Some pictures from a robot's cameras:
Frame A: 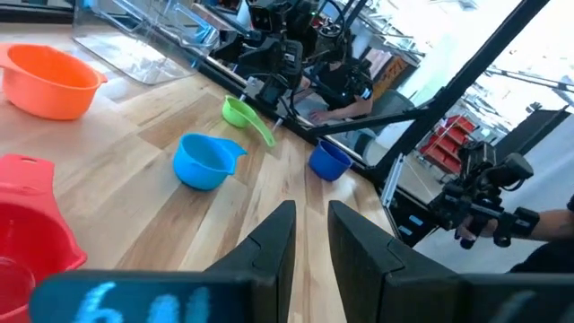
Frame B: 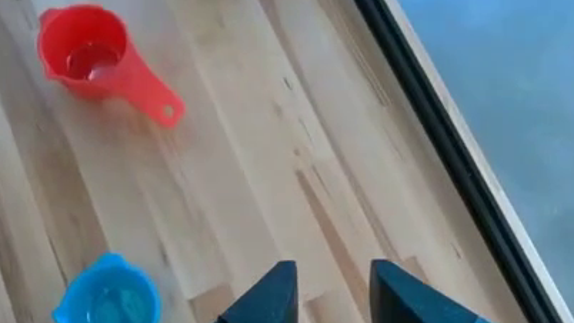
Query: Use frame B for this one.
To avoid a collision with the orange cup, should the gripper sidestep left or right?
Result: Right
